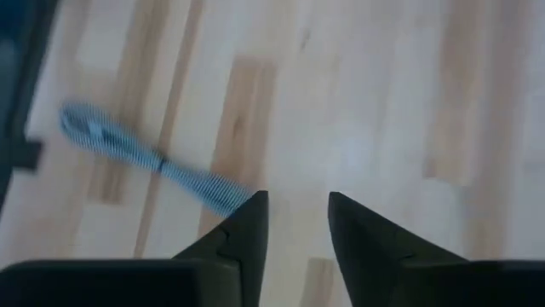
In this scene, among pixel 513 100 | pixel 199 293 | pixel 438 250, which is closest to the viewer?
pixel 199 293

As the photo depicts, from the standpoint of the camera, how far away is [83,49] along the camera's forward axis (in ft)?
0.774

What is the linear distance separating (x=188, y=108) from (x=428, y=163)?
0.214 metres

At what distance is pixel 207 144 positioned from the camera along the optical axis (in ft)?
0.765

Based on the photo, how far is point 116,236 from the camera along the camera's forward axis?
0.223 metres

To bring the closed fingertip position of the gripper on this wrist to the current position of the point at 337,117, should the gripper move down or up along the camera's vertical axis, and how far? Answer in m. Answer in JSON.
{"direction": "up", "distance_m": 0.050}

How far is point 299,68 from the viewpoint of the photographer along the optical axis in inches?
9.57

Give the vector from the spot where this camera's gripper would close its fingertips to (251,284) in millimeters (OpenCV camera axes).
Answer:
(-16, 15, -38)

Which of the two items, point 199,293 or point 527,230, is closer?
point 199,293

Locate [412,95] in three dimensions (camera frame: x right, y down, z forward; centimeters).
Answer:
(12.5, -5.3, 24.6)

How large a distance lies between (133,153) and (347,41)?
0.207 meters

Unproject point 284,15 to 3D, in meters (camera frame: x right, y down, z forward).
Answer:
(0.011, -0.124, 0.247)

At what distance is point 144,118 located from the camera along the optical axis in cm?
23.3

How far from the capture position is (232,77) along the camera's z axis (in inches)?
9.44

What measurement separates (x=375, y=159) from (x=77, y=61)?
27.0cm

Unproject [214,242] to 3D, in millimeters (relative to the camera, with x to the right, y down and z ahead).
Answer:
(-14, 21, 65)

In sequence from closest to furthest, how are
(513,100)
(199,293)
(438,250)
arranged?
(199,293) → (438,250) → (513,100)

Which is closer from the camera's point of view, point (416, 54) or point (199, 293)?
point (199, 293)

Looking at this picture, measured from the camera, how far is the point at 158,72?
0.778ft

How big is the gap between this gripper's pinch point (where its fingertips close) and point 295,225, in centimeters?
12.8

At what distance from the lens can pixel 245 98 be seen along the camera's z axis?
0.783 ft

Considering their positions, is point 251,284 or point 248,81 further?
point 248,81

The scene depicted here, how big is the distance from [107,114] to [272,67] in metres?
0.147

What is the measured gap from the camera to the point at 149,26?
0.241 m

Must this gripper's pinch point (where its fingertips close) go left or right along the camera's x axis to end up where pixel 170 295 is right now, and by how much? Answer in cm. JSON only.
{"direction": "left", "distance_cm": 2.4}

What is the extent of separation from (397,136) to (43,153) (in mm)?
300

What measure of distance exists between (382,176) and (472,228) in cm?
9.0
